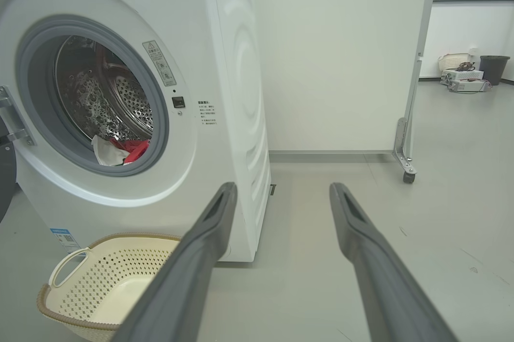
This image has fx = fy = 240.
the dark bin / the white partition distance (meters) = 2.38
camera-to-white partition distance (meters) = 0.92
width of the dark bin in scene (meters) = 0.23
